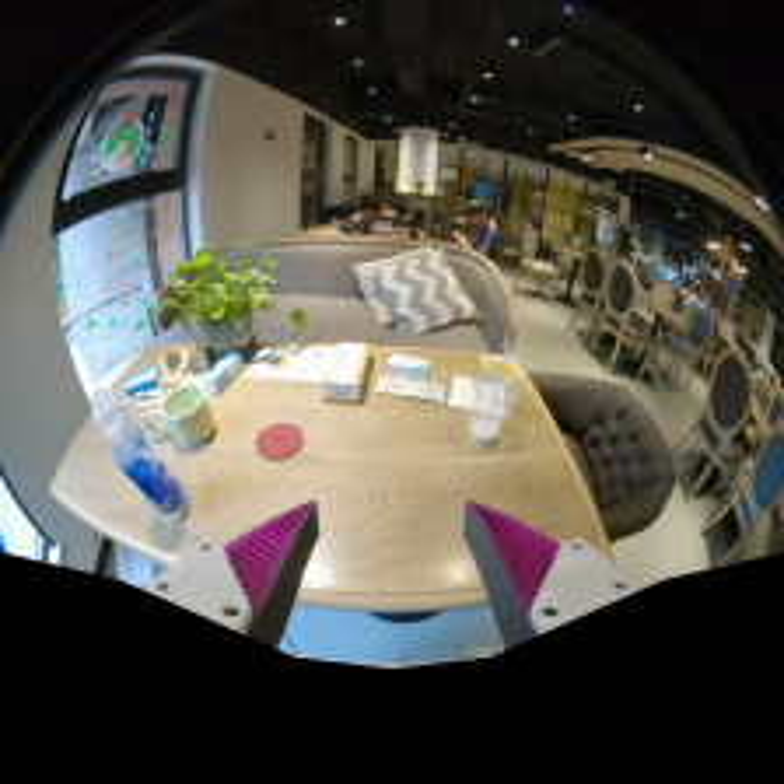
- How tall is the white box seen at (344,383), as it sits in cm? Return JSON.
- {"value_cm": 5.4}
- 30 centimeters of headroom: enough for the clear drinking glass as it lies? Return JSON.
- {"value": true}
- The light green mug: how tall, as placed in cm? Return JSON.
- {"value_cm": 7.9}
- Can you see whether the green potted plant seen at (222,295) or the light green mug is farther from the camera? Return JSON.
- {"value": "green potted plant"}
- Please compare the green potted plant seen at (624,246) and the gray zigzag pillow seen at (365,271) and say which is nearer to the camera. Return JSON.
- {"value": "gray zigzag pillow"}
